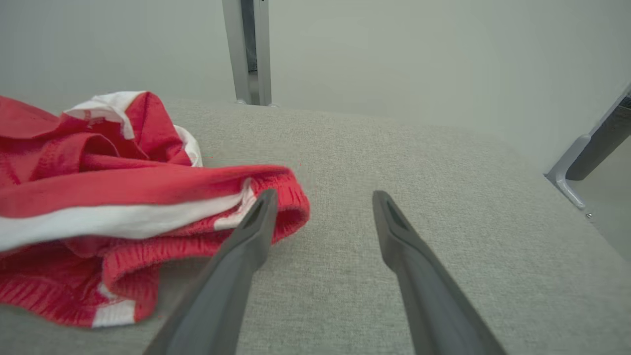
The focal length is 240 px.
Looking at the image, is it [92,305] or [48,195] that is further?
[92,305]

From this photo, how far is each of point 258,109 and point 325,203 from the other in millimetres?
206

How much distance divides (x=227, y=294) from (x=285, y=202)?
0.215 feet

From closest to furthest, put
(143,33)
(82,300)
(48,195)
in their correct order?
(48,195), (82,300), (143,33)

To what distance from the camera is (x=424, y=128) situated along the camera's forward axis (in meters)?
0.35

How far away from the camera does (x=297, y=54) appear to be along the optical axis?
0.57 metres

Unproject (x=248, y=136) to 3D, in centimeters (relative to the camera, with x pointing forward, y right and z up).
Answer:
(27.5, -7.6, 4.6)

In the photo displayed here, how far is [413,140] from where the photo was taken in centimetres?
31.0

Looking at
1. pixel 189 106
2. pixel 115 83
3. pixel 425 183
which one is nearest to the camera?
pixel 425 183

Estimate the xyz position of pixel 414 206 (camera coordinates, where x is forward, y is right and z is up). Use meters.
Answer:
(0.214, 0.088, -0.027)

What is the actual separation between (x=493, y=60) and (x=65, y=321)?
79.3 cm

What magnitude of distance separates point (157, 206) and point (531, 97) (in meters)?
0.85

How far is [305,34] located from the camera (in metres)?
0.54

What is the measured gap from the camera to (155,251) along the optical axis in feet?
0.37

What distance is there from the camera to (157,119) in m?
0.19

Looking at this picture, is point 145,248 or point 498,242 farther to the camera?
point 498,242

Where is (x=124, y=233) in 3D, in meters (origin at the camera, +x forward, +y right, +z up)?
(0.105, -0.084, -0.025)

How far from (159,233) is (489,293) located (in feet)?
0.66

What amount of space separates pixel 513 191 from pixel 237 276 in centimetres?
29.4

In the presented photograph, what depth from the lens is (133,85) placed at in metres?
0.63

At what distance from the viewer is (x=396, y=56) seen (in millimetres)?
566

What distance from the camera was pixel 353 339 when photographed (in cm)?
13.5

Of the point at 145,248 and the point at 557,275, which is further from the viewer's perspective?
the point at 557,275
